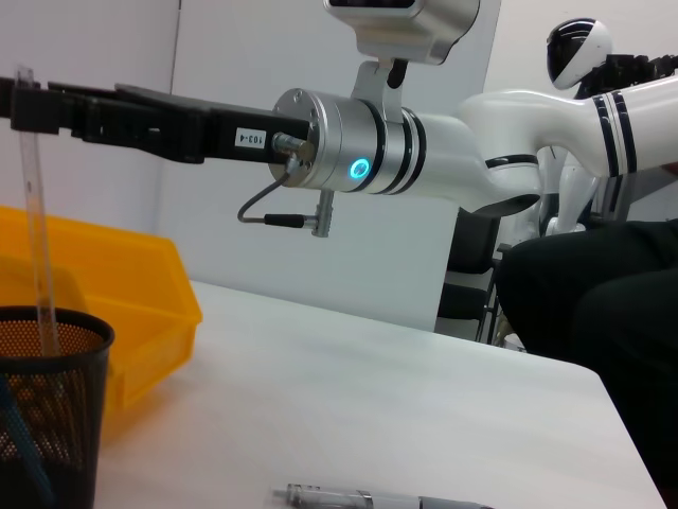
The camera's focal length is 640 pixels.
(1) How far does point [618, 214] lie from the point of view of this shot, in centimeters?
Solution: Around 207.7 centimeters.
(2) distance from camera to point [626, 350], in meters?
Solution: Around 1.018 meters.
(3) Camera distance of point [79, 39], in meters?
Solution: Around 0.665 meters.
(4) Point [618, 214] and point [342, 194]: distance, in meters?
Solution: Around 1.531 meters.
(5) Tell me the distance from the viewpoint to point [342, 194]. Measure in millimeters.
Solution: Around 838 millimeters.
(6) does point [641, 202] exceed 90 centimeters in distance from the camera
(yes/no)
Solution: Yes.
